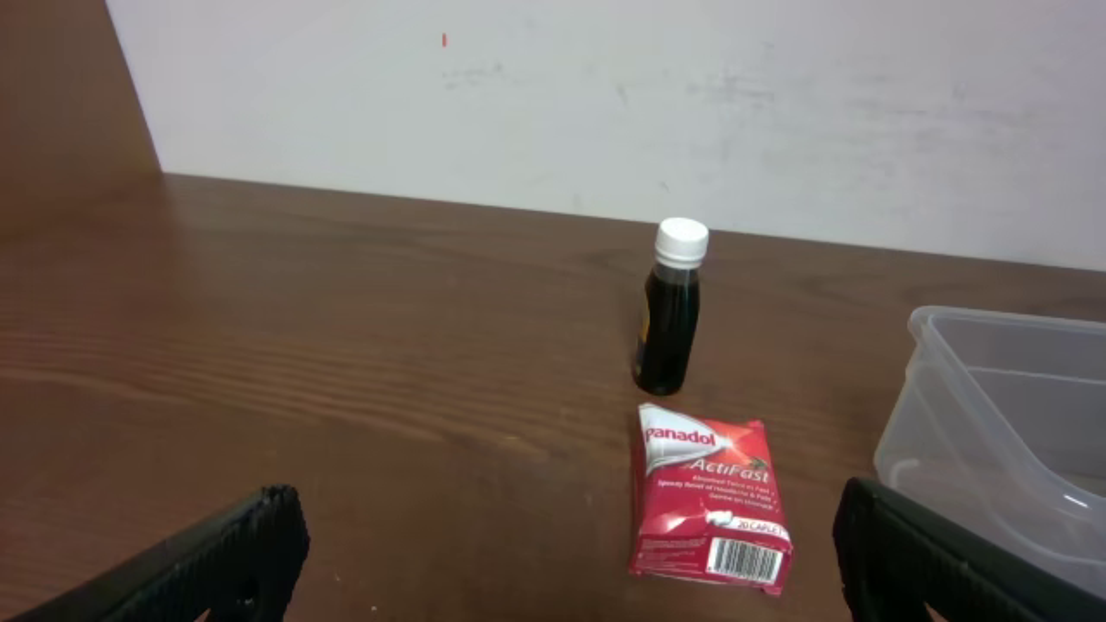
> Is the white cap near (681, 234) less broad than 10 mm?
No
> To reach the bottle, which vertical direction in the picture must the container near (992, 446) travel?
Up
> Imagine someone sliding the container near (992, 446) over to the white cap near (681, 234). Right or left, in the image?
Left
> So the gripper opens to 50 mm. Is the bottle narrow enough for it?
Yes
> Toward the bottle: does the container near (992, 446) go closer to the camera or farther from the camera?
Farther
> Which direction in the image, down or up, should the white cap near (681, 234) be moved toward the packet?
Down
> Is the bottle sitting left or right of the container near (992, 446) in the photo?
Left
